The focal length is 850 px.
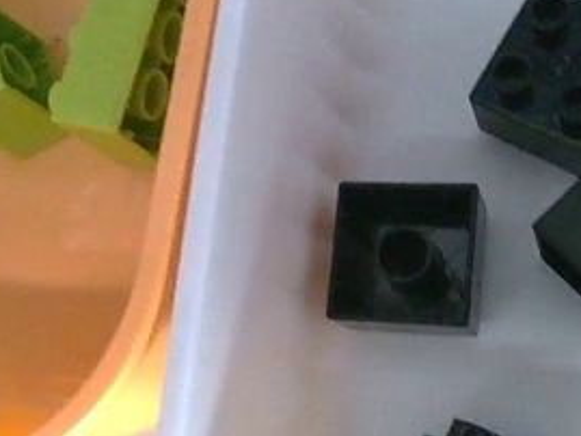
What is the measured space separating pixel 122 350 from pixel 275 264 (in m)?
0.040

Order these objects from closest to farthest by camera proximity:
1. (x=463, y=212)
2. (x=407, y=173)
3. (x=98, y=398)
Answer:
1. (x=98, y=398)
2. (x=463, y=212)
3. (x=407, y=173)

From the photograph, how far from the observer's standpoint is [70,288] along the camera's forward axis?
9.36 inches

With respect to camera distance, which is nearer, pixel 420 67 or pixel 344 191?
pixel 344 191

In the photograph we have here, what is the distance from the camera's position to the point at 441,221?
7.41 inches

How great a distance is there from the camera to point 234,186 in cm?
16.4

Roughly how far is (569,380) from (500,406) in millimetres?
17

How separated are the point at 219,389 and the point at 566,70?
10.3 cm

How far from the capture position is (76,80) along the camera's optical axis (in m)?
0.214

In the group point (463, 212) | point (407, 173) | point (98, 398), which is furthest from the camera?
point (407, 173)

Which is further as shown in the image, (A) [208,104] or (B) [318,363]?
(B) [318,363]

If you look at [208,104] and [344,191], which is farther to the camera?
[344,191]

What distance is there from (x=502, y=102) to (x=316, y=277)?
2.29 inches

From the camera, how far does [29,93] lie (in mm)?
236

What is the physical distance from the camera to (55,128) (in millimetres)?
245

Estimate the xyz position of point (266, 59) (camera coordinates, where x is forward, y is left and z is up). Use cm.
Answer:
(17.5, 0.5, 3.1)

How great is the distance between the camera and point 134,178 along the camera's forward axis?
0.784 feet

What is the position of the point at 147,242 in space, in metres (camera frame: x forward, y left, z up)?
(0.160, 0.026, -0.005)

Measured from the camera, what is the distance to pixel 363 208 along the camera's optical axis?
194 millimetres

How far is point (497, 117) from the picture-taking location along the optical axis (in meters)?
0.196

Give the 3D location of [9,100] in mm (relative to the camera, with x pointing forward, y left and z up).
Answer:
(227, 72, 30)

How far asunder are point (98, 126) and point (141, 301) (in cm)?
6.6

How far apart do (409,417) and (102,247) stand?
9.7 cm
